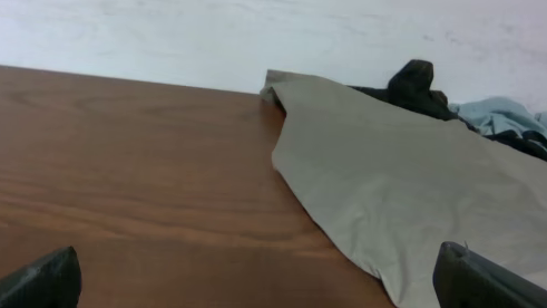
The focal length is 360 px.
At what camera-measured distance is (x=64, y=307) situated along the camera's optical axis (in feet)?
0.283

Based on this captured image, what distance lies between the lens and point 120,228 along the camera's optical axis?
317 mm

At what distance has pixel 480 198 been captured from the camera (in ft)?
1.187

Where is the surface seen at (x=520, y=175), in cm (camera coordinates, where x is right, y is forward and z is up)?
(26.9, 40.7, -2.3)

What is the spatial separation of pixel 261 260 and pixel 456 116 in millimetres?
429

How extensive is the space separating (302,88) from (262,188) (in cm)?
19.9

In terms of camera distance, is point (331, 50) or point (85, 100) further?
point (331, 50)

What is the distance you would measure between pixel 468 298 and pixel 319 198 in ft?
0.941

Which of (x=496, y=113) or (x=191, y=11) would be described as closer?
(x=191, y=11)

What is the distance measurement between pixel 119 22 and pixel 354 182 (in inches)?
16.58

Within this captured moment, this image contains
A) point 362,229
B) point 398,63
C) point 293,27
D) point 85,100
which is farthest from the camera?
point 398,63

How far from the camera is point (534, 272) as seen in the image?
0.287 meters

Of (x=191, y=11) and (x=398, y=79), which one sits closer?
(x=191, y=11)

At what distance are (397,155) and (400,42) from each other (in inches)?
9.03

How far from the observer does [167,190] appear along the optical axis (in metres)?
0.368

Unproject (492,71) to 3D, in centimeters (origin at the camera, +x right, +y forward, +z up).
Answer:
(35.5, 59.7, 13.3)

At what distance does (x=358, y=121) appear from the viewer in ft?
1.603

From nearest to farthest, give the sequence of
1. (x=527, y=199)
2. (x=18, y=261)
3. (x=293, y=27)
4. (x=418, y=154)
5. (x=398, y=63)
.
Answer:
(x=18, y=261) → (x=527, y=199) → (x=418, y=154) → (x=293, y=27) → (x=398, y=63)

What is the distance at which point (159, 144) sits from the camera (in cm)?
43.8

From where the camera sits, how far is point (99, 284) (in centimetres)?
26.7

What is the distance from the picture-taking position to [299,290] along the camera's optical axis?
0.294 metres

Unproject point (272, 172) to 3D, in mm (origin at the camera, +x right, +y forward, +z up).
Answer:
(-2, 424, -21)

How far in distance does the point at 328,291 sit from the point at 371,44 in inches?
15.77
